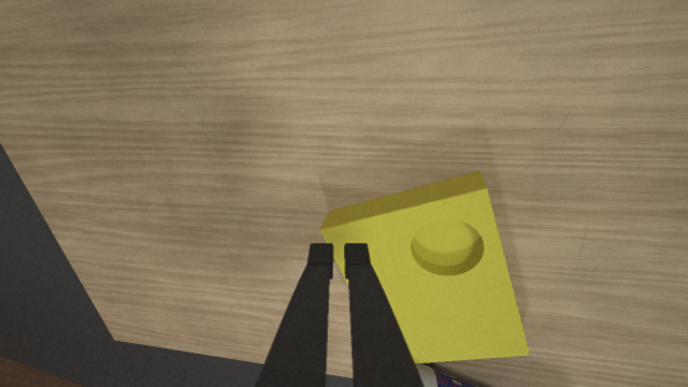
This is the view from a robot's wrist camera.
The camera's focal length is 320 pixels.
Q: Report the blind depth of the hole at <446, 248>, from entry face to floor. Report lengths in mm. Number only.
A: 10
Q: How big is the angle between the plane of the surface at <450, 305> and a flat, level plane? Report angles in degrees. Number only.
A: 0
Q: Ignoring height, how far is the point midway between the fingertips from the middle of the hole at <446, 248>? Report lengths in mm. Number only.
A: 64
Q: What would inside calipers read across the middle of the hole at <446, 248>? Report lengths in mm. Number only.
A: 43
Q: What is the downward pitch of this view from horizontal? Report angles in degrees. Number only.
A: 60
